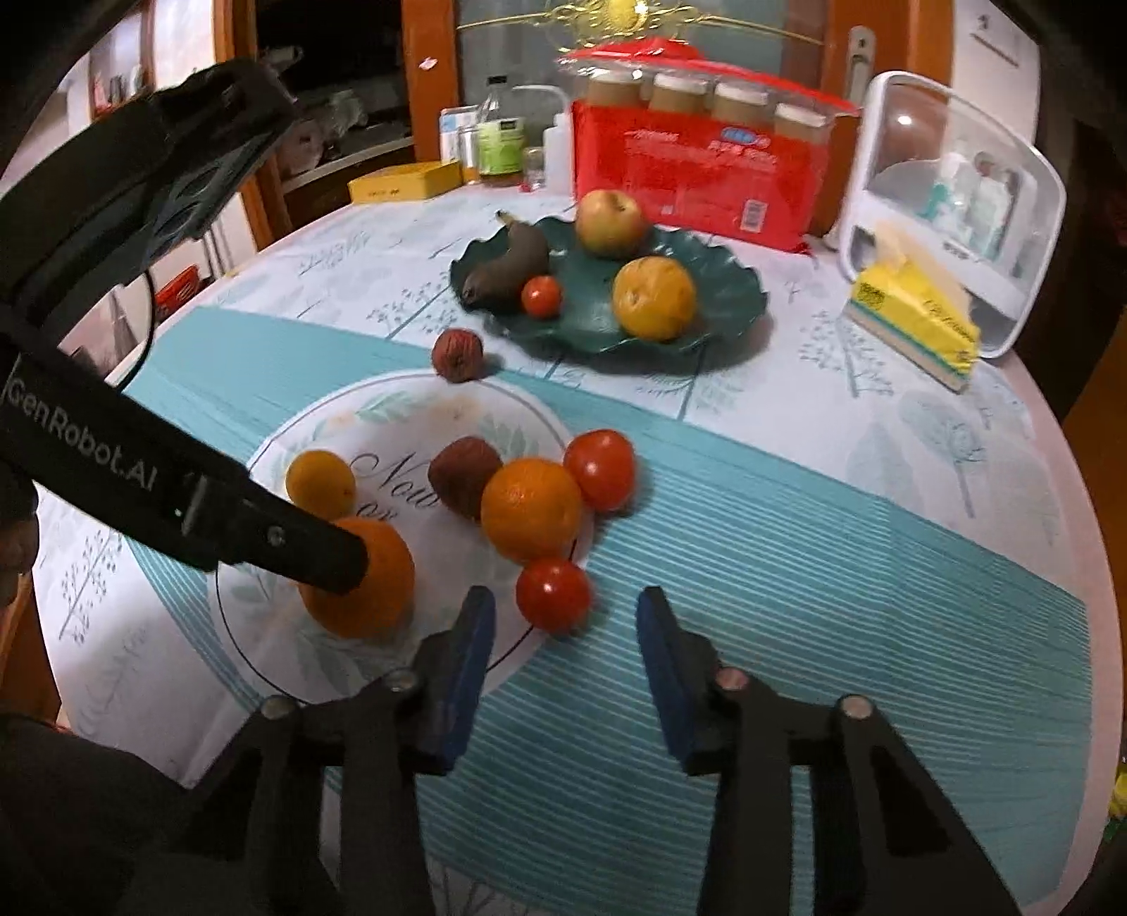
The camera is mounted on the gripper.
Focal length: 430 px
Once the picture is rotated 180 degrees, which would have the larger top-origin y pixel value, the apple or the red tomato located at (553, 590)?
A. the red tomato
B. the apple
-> B
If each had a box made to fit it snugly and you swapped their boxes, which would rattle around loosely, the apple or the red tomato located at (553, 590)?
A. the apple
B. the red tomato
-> B
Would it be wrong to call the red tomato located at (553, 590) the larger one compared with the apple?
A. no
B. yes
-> B
